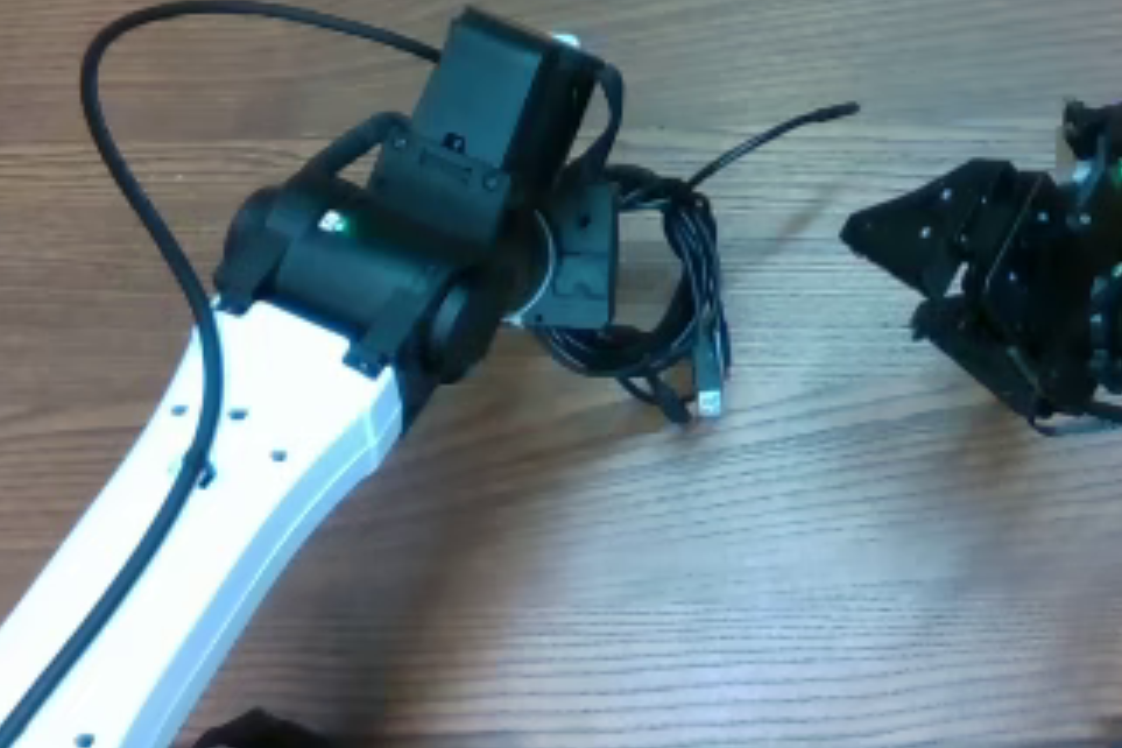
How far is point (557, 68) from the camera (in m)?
0.585
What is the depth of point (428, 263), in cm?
51.4
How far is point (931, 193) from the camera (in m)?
0.709
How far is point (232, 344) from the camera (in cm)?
49.0
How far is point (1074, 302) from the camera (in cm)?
65.5
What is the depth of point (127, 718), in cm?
42.6
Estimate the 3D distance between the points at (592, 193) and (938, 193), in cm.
15.2
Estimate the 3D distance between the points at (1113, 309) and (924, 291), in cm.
7.7
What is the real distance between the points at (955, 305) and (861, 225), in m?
0.070
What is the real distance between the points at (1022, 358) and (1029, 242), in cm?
5.0
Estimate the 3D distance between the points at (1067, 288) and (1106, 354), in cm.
3.1
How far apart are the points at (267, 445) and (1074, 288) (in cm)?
33.6
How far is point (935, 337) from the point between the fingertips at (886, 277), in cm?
3.7
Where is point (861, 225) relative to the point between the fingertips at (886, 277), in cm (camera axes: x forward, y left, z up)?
-2.3, 1.4, 2.6
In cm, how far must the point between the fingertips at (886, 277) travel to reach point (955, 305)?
3.8
